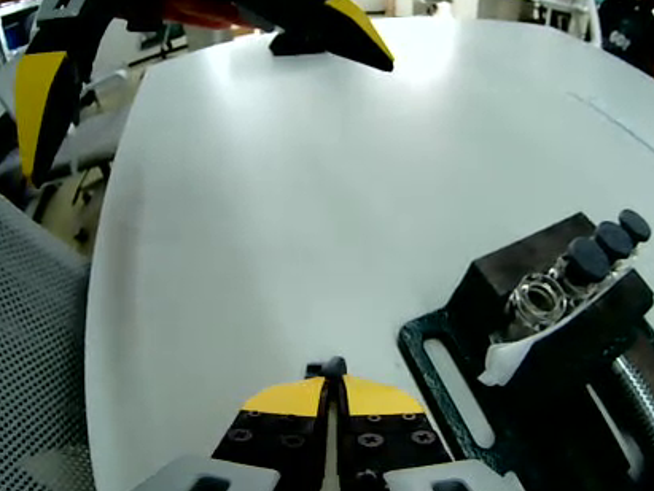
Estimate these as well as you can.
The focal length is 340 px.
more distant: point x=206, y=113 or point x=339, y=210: point x=206, y=113
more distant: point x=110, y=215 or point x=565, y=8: point x=565, y=8
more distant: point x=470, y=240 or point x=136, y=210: point x=136, y=210
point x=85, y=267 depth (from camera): 7.8 inches
